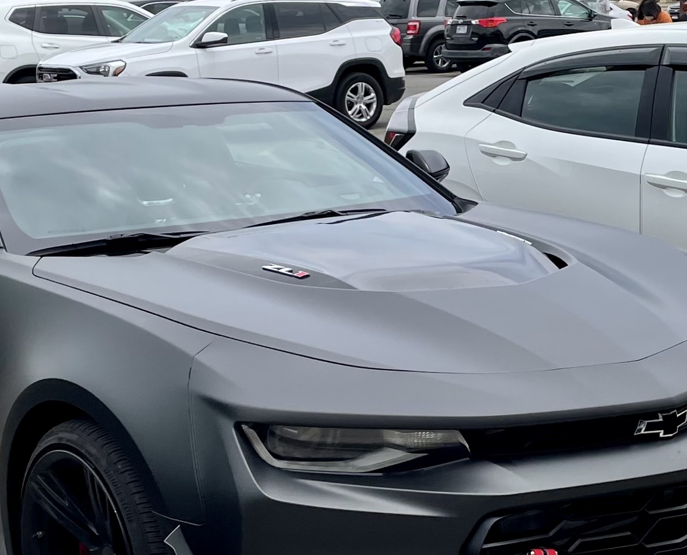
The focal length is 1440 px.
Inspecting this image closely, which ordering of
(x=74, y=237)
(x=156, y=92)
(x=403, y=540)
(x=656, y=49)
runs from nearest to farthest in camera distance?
(x=403, y=540)
(x=74, y=237)
(x=156, y=92)
(x=656, y=49)

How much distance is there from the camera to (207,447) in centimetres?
300

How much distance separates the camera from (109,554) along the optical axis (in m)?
3.27

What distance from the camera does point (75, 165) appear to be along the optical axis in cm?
418

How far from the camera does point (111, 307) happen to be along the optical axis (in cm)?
341

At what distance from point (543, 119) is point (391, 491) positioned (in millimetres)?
4059

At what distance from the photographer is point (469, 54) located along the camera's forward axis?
2703cm

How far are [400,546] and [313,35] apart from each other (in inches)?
594

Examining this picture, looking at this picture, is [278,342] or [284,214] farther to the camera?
[284,214]

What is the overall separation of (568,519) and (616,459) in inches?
6.8

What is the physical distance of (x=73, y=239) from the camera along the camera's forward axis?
3927 mm

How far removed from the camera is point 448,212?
451 cm

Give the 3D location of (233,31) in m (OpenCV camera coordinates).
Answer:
(-1.31, -2.94, 17.28)

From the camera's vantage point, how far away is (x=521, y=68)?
22.8ft

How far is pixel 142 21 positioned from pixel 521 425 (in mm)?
18173

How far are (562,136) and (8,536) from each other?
368 centimetres

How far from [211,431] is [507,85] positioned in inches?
170

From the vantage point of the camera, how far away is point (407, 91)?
80.2 ft

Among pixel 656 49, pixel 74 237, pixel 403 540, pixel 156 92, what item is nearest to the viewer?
pixel 403 540

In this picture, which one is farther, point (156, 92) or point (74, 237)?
point (156, 92)

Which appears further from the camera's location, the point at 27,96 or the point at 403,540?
the point at 27,96

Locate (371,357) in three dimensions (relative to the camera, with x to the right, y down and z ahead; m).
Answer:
(0.06, 0.18, 3.15)

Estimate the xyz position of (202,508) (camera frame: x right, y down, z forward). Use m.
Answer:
(-0.29, 0.48, 2.99)
